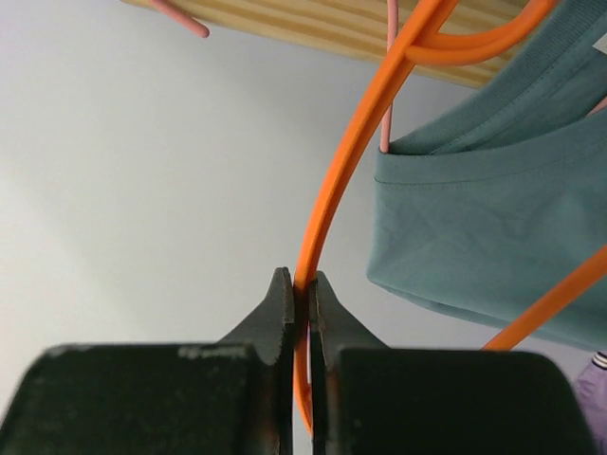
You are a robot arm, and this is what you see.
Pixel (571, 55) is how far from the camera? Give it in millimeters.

168 mm

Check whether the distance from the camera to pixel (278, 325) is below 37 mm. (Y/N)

N

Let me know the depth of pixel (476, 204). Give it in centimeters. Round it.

23 cm

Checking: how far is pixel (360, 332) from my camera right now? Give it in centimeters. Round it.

9 cm

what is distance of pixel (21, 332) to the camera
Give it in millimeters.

357 mm

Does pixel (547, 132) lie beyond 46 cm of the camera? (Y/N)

N

